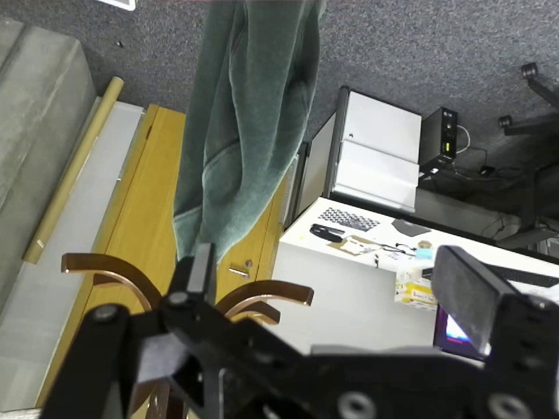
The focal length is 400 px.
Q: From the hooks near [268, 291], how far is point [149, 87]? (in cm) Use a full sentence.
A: Going straight from the hooks near [268, 291] to point [149, 87] covers 244 cm.
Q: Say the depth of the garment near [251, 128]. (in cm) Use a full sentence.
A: The camera sees the garment near [251, 128] at a depth of 28 cm.
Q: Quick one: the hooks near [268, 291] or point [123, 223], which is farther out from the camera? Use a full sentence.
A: As for point [123, 223] and the hooks near [268, 291], the farther away is point [123, 223].
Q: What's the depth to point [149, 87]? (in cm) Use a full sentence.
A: Relative to the camera, point [149, 87] sits at a depth of 252 cm.
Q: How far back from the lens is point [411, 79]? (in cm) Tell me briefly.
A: Judging by eye, point [411, 79] is 209 cm from the camera.
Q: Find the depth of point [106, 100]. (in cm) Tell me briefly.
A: In camera coordinates, point [106, 100] has a depth of 245 cm.
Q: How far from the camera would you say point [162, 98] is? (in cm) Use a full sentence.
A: From the viewpoint of this photo, point [162, 98] is 262 cm away.
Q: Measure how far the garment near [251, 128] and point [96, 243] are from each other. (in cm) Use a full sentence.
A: distance from the garment near [251, 128] to point [96, 243] is roughly 233 cm
